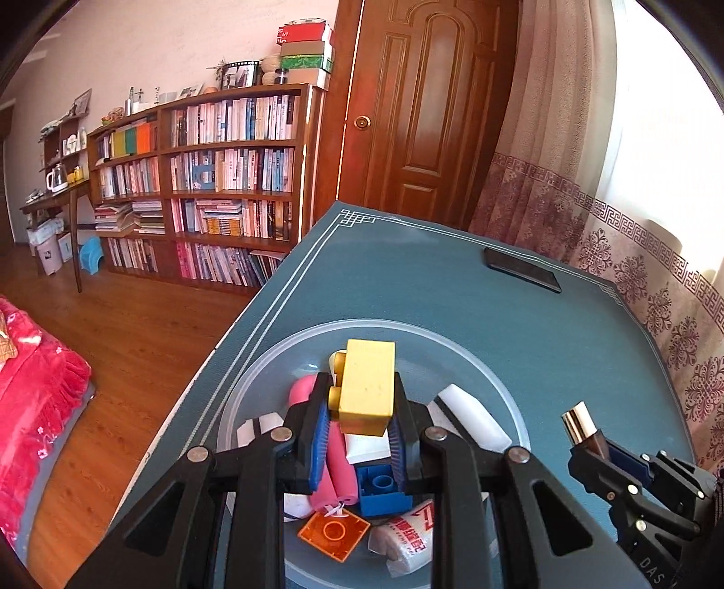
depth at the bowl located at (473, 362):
22.7 cm
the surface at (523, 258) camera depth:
51.2 cm
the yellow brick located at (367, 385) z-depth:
9.8 cm
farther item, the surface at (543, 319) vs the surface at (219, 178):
The surface at (219, 178)
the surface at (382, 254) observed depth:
42.9 cm
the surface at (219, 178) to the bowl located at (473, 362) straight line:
136.6 cm
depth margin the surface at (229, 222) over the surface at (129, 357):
27.8 cm
